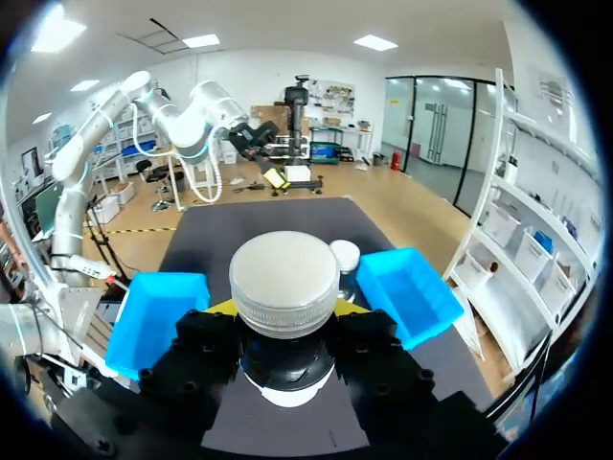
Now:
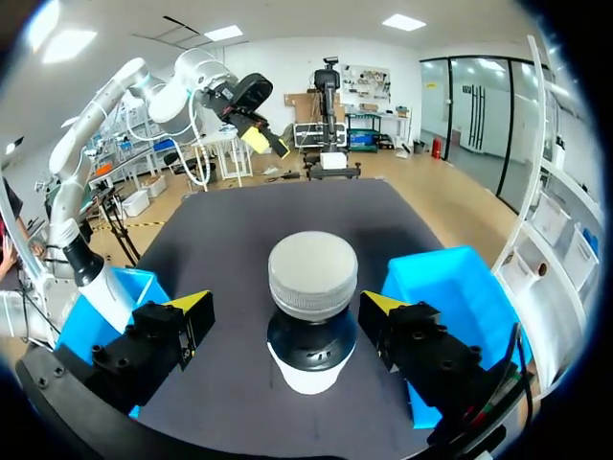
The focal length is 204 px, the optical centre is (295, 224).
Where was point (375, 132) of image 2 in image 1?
[337, 145]
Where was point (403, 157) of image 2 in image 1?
[363, 169]
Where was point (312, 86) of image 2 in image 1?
[280, 100]
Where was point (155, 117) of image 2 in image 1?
[175, 141]
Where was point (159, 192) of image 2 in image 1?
[128, 198]
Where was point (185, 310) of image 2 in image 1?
on the gripper
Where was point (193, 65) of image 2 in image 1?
[213, 100]
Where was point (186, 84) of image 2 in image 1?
[205, 116]
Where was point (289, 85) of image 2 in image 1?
[257, 97]
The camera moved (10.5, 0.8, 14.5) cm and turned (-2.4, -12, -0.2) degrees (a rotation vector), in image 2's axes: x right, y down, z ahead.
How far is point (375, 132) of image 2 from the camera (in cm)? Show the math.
Same point in image 1: (337, 145)
Lens distortion: too large to triangulate
Estimated depth ~ 375.9 cm
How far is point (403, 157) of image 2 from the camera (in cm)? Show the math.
Same point in image 1: (363, 169)
Lens distortion: too large to triangulate
Estimated depth ~ 336.7 cm
